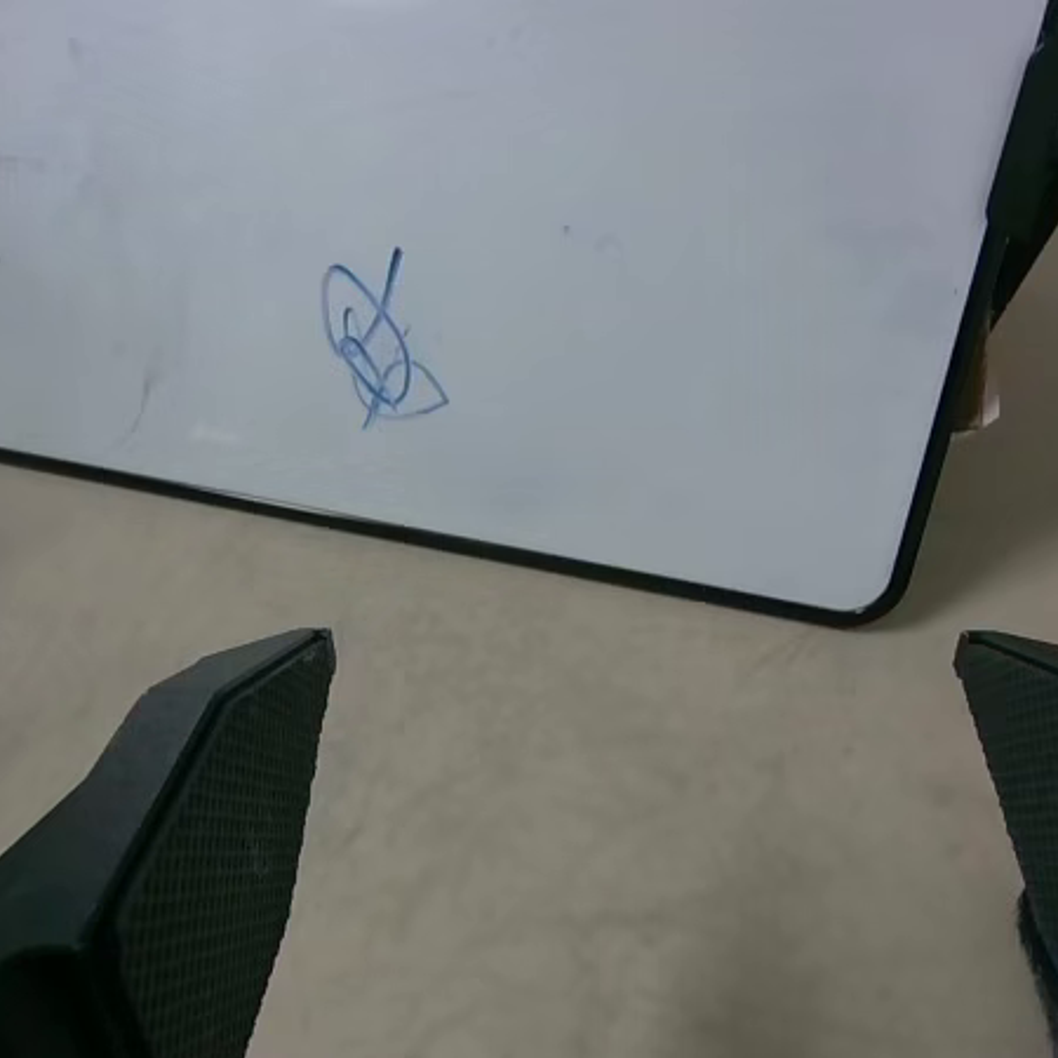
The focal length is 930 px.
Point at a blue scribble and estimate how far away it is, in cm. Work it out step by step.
Pixel: (377, 344)
Opposite edges: (360, 281), (402, 416)
Size in the image = sqrt((402 - 360)^2 + (416 - 281)^2) = 141 px
Actual size: about 3.3 cm
Depth = focal length * actual size / size in the image = 930 * 3.3 / 141 = 21.8 cm
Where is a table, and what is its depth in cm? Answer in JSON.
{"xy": [579, 800], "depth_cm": 19.2}
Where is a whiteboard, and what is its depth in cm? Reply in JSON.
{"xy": [506, 262], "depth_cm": 20.6}
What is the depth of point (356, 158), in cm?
20.4
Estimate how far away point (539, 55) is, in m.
0.188
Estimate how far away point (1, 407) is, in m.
0.246
